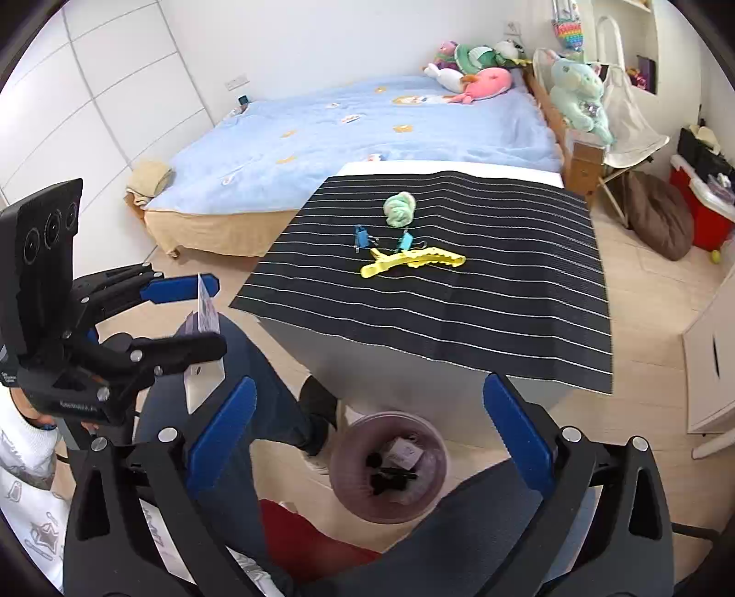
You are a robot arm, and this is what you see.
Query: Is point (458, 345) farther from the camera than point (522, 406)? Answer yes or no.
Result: Yes.
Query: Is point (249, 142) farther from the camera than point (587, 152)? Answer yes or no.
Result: Yes.
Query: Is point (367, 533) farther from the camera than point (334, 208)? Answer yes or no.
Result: Yes.
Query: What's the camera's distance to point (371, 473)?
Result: 21.9 inches.
